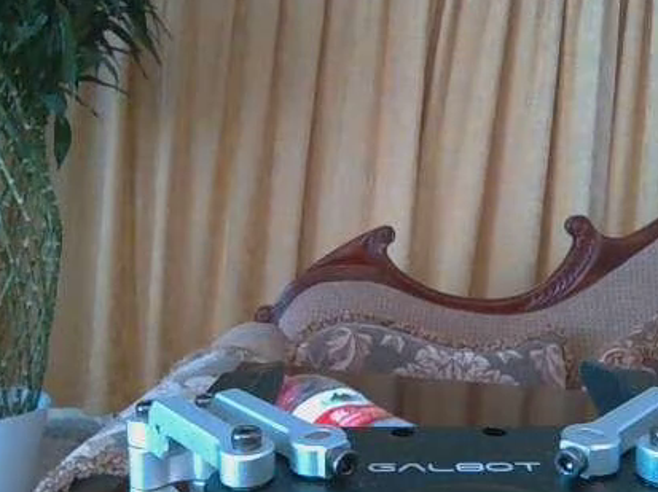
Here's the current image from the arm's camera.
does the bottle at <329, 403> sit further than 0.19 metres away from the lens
Yes
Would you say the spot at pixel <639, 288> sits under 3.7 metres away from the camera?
Yes
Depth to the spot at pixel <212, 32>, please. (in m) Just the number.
2.32
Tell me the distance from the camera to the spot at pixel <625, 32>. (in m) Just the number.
2.18
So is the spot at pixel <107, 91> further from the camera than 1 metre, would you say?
Yes
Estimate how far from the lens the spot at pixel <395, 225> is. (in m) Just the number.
2.24
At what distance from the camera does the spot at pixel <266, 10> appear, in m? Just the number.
2.29
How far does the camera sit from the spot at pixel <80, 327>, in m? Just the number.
2.43
